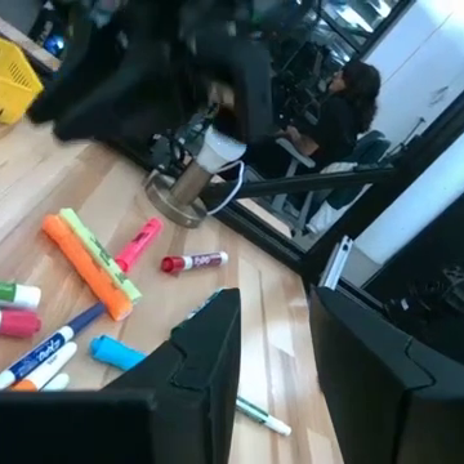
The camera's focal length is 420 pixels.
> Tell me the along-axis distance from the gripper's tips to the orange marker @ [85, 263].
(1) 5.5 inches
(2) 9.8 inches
(2) 9.8 inches
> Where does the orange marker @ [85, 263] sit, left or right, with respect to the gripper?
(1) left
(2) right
(1) left
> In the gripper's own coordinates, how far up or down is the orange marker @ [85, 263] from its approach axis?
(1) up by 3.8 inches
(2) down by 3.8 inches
(2) down by 3.8 inches
